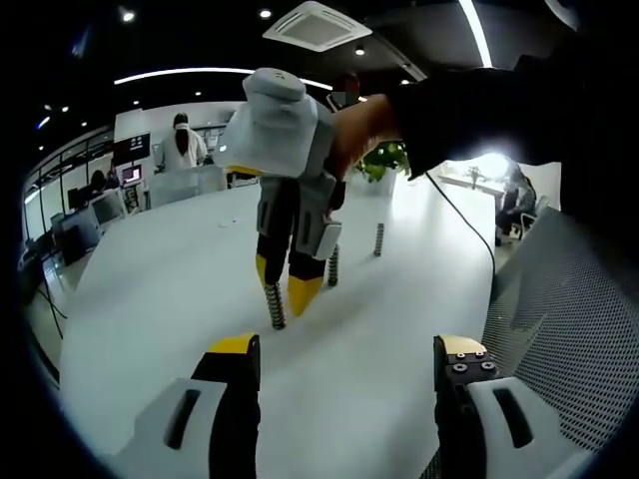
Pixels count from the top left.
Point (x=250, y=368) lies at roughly 7.4 cm from the camera.
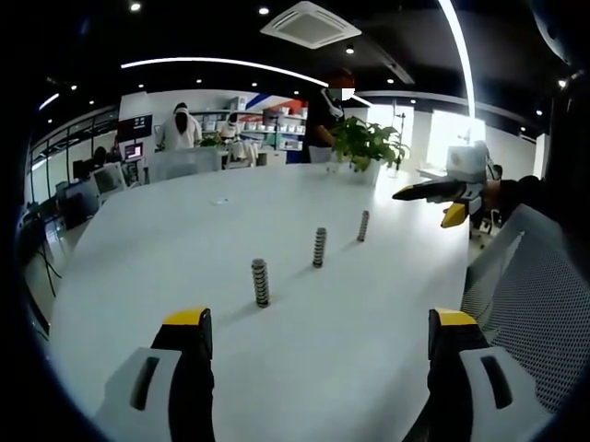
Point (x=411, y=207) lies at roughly 64.8 cm from the camera.
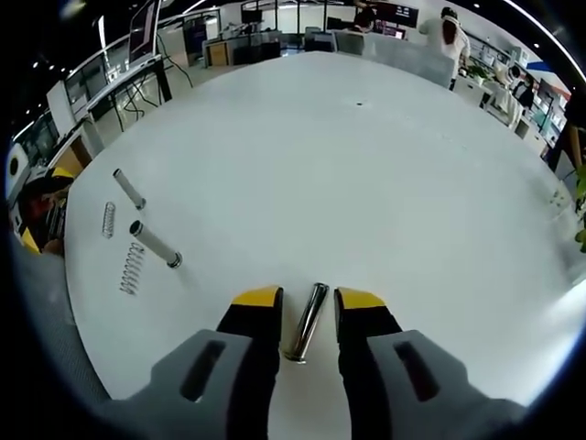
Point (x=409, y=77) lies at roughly 59.1 cm from the camera.
